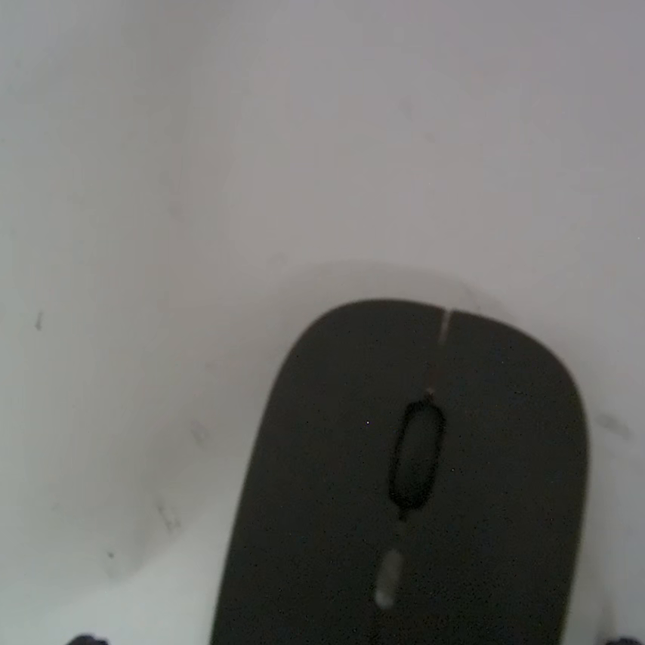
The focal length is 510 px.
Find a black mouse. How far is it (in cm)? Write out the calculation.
Location: (401, 569)
Opposite edges: (228, 552), (565, 612)
Apparent span = √((565 − 228)² + (612 − 552)²) = 342 px
Real span ≈ 5.7 cm
Depth = focal length × real span / apparent span = 510 × 5.7 / 342 = 8.5 cm
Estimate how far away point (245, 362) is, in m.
0.11
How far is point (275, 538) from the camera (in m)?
0.09
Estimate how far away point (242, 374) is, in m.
0.11
